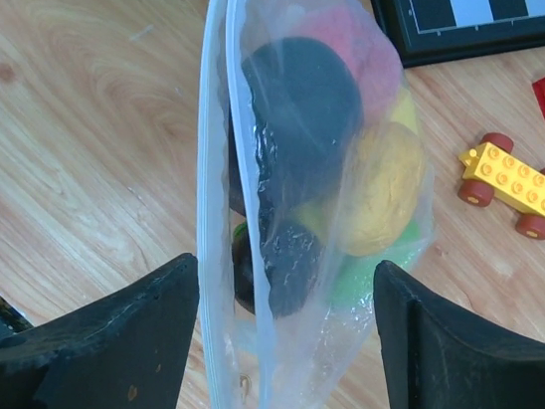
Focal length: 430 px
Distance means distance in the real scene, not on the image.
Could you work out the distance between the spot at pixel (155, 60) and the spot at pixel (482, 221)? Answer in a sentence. Measured point to point, the spot at pixel (155, 60) and the spot at pixel (482, 221) are 31.1 cm apart.
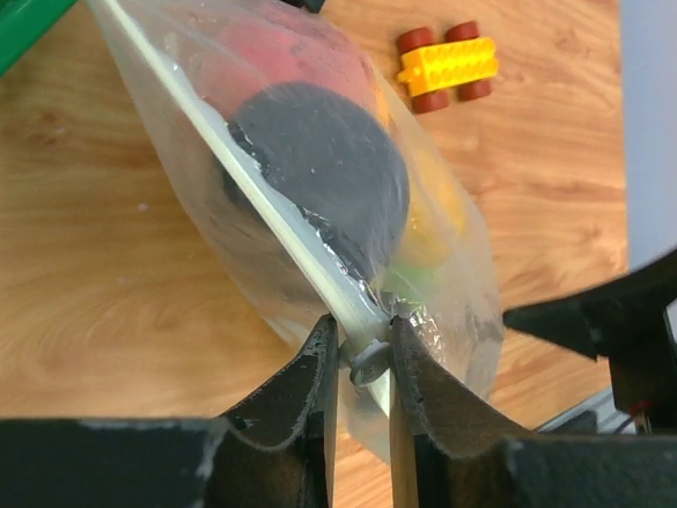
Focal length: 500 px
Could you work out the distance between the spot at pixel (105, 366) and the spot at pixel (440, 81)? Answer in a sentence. Measured point to point, the spot at pixel (105, 366) and the spot at pixel (440, 81) are 29.7 cm apart.
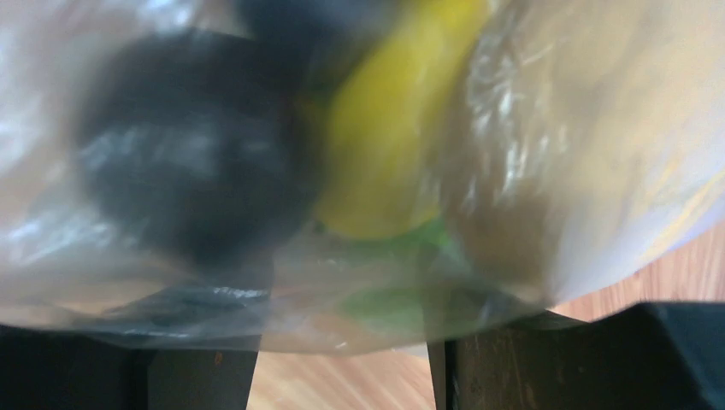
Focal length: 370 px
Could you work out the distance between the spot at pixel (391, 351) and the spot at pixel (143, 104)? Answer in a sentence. Measured point to point, the spot at pixel (391, 351) and the spot at pixel (143, 104) are 19.0 cm apart.
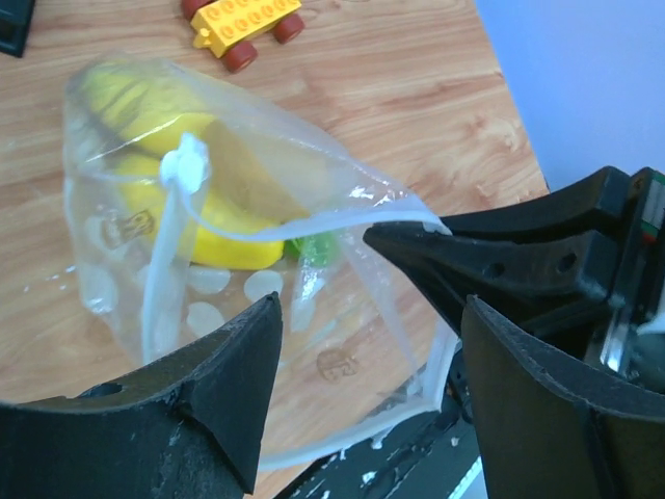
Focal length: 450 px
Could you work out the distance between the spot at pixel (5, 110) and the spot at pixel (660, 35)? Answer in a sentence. Measured point to point, the spot at pixel (5, 110) and the spot at pixel (660, 35) are 66.8 cm apart.
